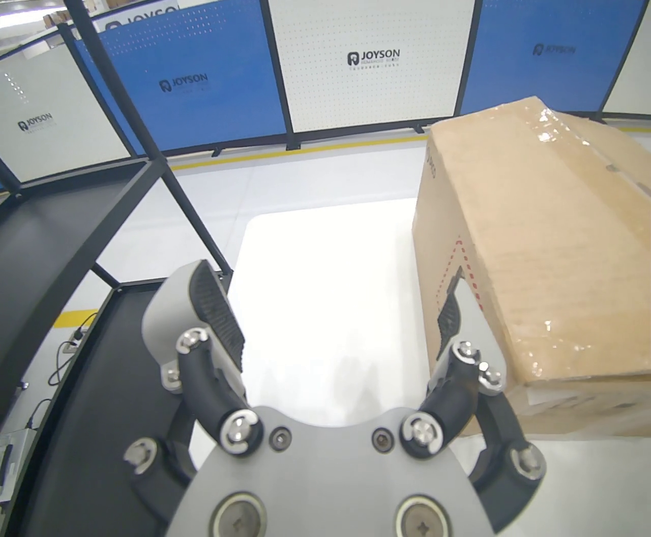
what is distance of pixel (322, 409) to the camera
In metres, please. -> 0.249 metres
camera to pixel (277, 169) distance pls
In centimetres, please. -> 197.4 centimetres
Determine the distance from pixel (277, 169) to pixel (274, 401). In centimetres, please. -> 200.2 centimetres
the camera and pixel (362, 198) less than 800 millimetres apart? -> nope
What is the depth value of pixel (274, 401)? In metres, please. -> 0.258 metres
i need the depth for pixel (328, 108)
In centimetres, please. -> 202.6 centimetres
